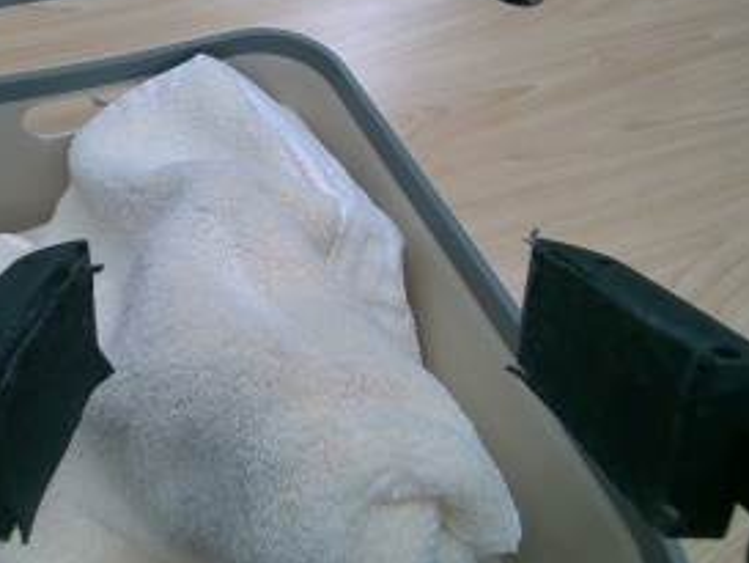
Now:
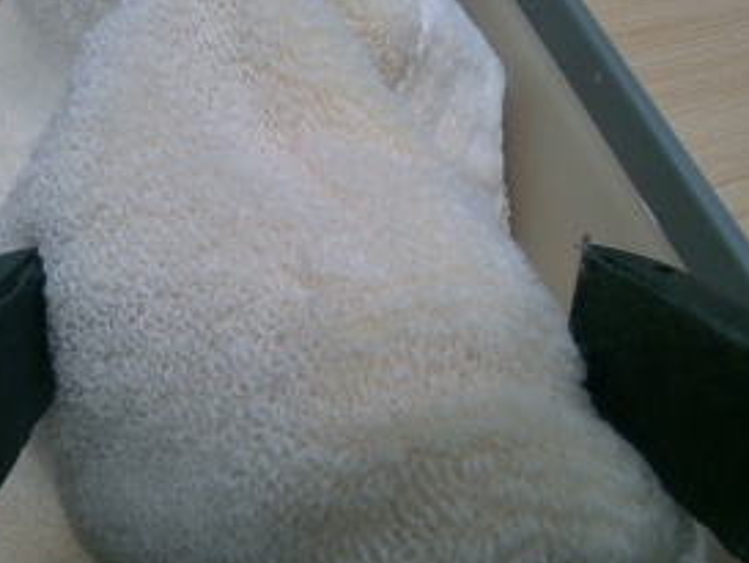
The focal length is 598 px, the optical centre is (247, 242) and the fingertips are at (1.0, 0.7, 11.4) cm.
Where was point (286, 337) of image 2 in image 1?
[270, 383]
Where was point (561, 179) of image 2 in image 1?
[443, 305]
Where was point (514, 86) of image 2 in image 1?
[410, 245]
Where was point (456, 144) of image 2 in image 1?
[371, 284]
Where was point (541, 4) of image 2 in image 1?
[418, 196]
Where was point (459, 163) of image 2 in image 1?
[374, 296]
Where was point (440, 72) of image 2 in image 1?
[355, 242]
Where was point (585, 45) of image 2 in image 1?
[443, 223]
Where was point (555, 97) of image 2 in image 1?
[434, 253]
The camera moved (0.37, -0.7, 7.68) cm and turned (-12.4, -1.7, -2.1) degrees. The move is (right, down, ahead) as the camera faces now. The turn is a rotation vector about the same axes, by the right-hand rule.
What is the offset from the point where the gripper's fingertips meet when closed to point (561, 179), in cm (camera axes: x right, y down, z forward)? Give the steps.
Match in image 1: (443, 305)
Lens distortion: small
With the camera's turn undone = (443, 305) rotated by (12.4, 1.7, 2.1) degrees = (463, 183)
Disparity in x = 463 − 561 = -98 px
Pixels from centre = 463 − 247 = 216 px
Depth = (focal length × move right − pixels from centre × move ahead) ÷ disparity = (598 × 0.37 − 216 × 7.68) ÷ (-98) = (221.26 − 1658.88) ÷ (-98) = -1437.62 ÷ (-98) = 14.7 cm
Right of the camera = (x − centre x) × depth ÷ focal length = (561 − 247) × 14.7 ÷ 598 = 7.7 cm
Down from the camera = (y − centre y) × depth ÷ focal length = (179 − 242) × 14.7 ÷ 598 = -1.5 cm
From the fingertips = (right, down, depth) − fingertips = (7.7, -1.5, 14.7) − (1.0, 0.7, 11.4) = (6.7, -2.2, 3.3) cm
Between the fingers? no
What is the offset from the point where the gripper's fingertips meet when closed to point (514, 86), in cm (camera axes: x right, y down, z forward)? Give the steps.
Match in image 1: (410, 245)
Lens distortion: small
With the camera's turn undone = (410, 245) rotated by (12.4, 1.7, 2.1) degrees = (435, 120)
Disparity in x = 435 − 514 = -79 px
Pixels from centre = 435 − 247 = 188 px
Depth = (focal length × move right − pixels from centre × move ahead) ÷ disparity = (598 × 0.37 − 188 × 7.68) ÷ (-79) = (221.26 − 1443.84) ÷ (-79) = -1222.58 ÷ (-79) = 15.5 cm
Right of the camera = (x − centre x) × depth ÷ focal length = (514 − 247) × 15.5 ÷ 598 = 6.9 cm
Down from the camera = (y − centre y) × depth ÷ focal length = (86 − 242) × 15.5 ÷ 598 = -4.0 cm
From the fingertips = (right, down, depth) − fingertips = (6.9, -4.0, 15.5) − (1.0, 0.7, 11.4) = (5.9, -4.7, 4.1) cm
Between the fingers? no
